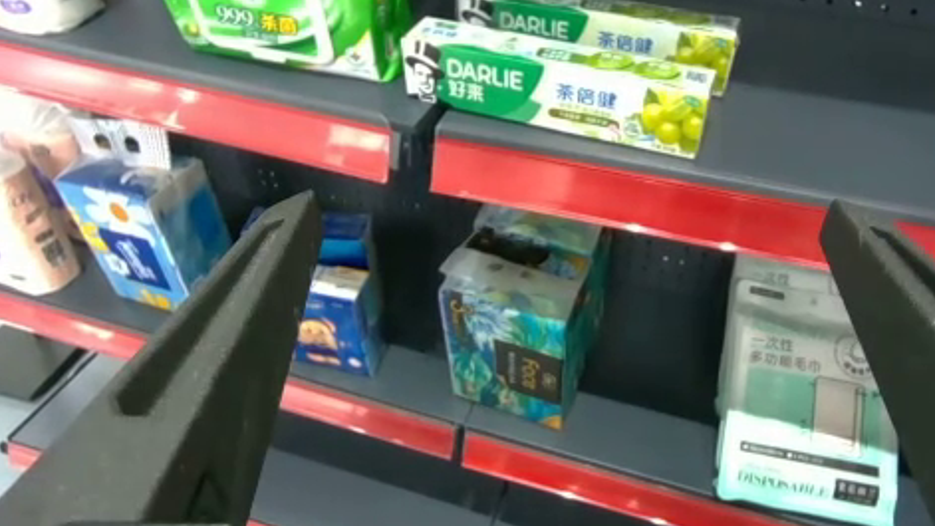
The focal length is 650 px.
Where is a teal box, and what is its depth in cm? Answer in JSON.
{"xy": [145, 209], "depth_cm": 67.5}
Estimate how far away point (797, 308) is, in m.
0.698
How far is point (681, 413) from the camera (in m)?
0.733
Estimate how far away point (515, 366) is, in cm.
65.3
